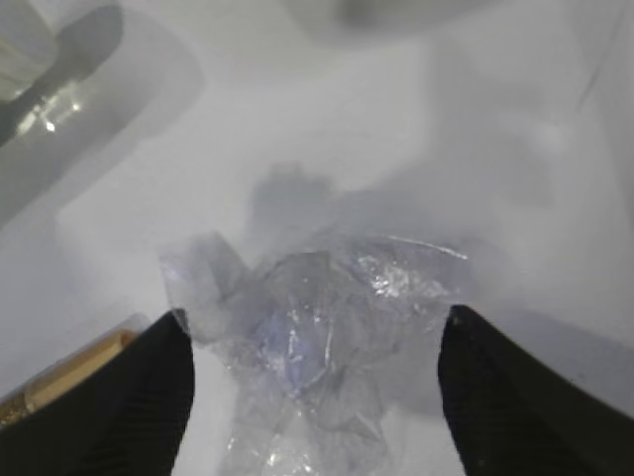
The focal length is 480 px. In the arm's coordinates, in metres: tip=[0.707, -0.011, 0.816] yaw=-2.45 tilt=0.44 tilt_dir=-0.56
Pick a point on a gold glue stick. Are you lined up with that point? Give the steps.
Gold glue stick: pixel (59, 382)
Going straight down, the gripper lands at: (316, 316)
Gap right in the image ≈ -0.075 m
Gap up in the image ≈ -0.021 m
Image right, in the arm's axes = (cos(yaw), sin(yaw)) = (cos(-2.45), sin(-2.45)) = (-0.770, -0.638)
Image up, in the arm's axes = (-sin(yaw), cos(yaw)) = (0.638, -0.770)
Move = gap right × image right + gap up × image up = -0.075 × (-0.770, -0.638) + (-0.021) × (0.638, -0.770) = (0.044, 0.064) m
New position = tip + move = (0.707, -0.011) + (0.044, 0.064) = (0.751, 0.053) m
Distance to move = √(0.044² + 0.064²) = 0.078 m
Lined up (within 0.02 m)? 0.078 ≥ 0.02, so no
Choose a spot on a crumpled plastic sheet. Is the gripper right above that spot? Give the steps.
Crumpled plastic sheet: pixel (318, 327)
Going straight down, the gripper lands at: (316, 316)
Gap right in the image ≈ 0.000 m
Gap up in the image ≈ -0.003 m
Image right, in the arm's axes = (cos(yaw), sin(yaw)) = (cos(-2.45), sin(-2.45)) = (-0.770, -0.638)
Image up, in the arm's axes = (-sin(yaw), cos(yaw)) = (0.638, -0.770)
Move = gap right × image right + gap up × image up = 0.000 × (-0.770, -0.638) + (-0.003) × (0.638, -0.770) = (-0.002, 0.002) m
New position = tip + move = (0.707, -0.011) + (-0.002, 0.002) = (0.705, -0.009) m
Distance to move = √((-0.002)² + 0.002²) = 0.003 m
Lined up (within 0.02 m)? 0.003 < 0.02, so yes
